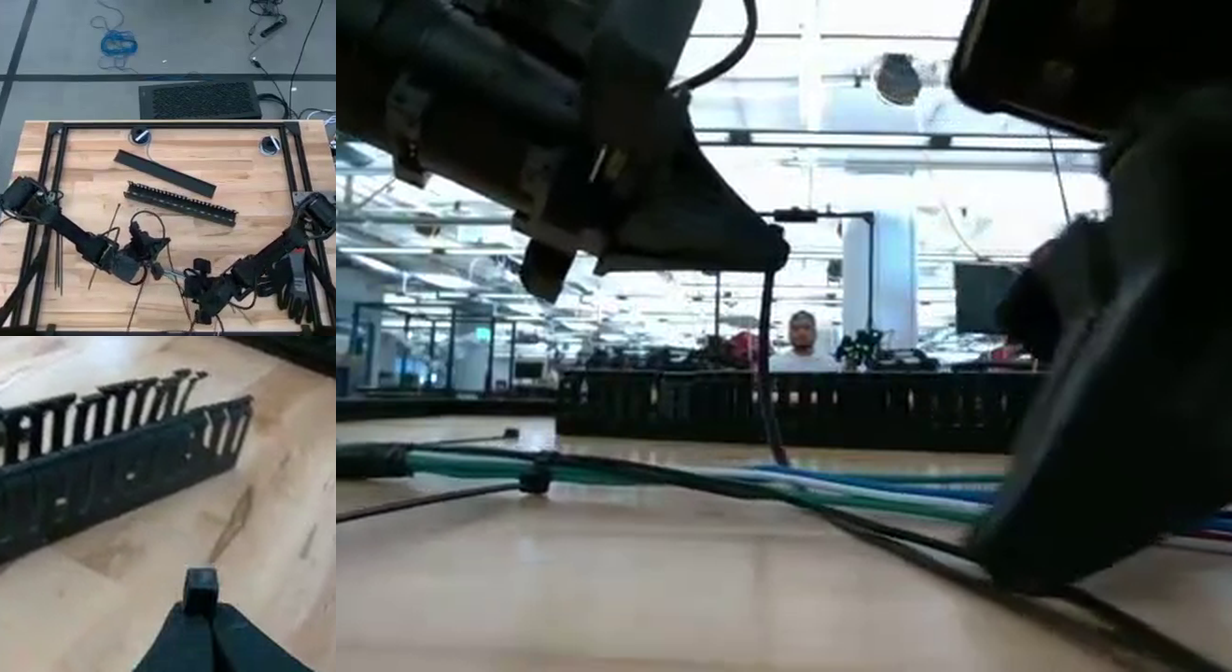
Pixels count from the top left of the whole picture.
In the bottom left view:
Prompt: Measured from the camera, is point (x=249, y=360) farther than point (x=105, y=625)?
Response: Yes.

Prompt: Can you tell me whether point (x=36, y=466) or point (x=237, y=375) is closer to the camera?
Response: Going with point (x=36, y=466).

Prompt: How far do you reckon point (x=249, y=360) is from point (x=138, y=372)? [cm]
Response: 12.2 cm or so.

Prompt: I want to know how far point (x=286, y=635) is from the camera. [cm]
Response: Close to 23.8 cm.

